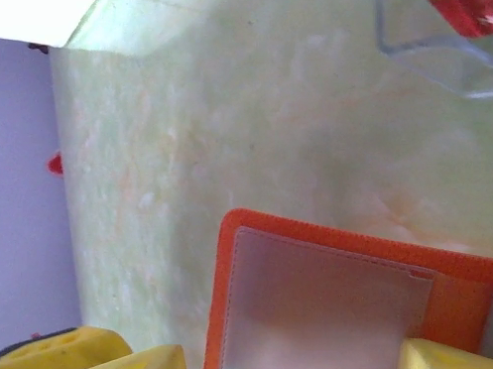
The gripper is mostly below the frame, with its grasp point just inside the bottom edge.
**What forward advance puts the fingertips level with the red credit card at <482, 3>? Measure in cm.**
It's 1.2 cm.

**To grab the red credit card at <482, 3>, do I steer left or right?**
That's right.

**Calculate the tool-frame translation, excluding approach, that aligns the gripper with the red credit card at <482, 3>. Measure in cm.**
Shift 3.5 cm right and 7.7 cm up.

